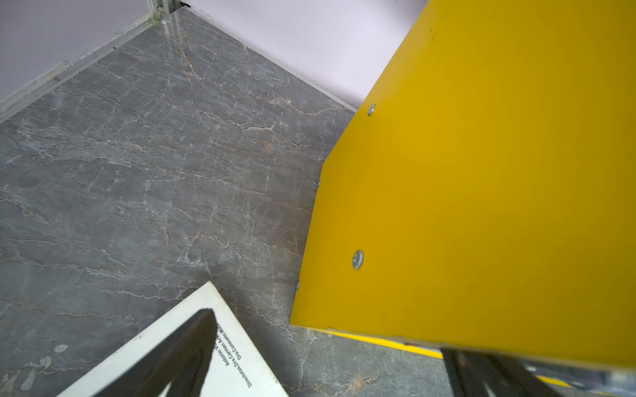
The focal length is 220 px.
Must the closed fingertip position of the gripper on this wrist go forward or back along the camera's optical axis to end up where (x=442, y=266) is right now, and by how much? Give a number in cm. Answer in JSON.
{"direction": "back", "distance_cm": 1.8}

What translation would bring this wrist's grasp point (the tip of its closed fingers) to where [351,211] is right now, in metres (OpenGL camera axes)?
(0.023, 0.039, -0.073)

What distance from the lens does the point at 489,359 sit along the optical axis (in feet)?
0.22

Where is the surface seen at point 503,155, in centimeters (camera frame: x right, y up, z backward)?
(5.5, 1.1, -6.8)

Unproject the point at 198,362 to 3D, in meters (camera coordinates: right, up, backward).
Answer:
(-0.047, -0.059, -0.084)

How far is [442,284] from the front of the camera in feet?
0.24

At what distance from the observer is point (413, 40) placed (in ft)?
0.52

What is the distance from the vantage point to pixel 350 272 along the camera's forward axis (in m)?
0.14

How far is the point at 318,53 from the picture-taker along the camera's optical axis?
15.13 inches

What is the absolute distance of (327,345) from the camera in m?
0.24

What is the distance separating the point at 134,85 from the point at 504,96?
0.37 m

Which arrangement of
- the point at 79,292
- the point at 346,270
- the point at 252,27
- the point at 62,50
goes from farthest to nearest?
the point at 252,27
the point at 62,50
the point at 79,292
the point at 346,270

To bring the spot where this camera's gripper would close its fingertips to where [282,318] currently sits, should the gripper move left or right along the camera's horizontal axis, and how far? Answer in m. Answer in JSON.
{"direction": "left", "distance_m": 0.041}

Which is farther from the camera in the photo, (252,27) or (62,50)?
(252,27)

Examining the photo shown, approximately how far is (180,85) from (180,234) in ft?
0.63

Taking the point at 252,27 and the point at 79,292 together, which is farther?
the point at 252,27

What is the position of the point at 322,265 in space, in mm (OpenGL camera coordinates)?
(0, -57, -193)

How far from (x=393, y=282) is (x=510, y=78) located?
8.2cm

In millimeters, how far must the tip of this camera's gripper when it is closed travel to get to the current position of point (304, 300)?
121

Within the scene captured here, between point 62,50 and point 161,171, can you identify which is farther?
point 62,50

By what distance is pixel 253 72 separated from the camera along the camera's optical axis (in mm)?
358

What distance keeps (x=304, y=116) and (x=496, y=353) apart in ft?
1.14

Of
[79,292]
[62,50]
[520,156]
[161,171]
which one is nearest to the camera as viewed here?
[520,156]

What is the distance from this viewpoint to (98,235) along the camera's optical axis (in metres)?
0.21

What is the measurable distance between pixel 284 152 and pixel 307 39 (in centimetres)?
19.5

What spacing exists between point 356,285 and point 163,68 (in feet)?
1.17

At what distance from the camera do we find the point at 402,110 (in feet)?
0.46
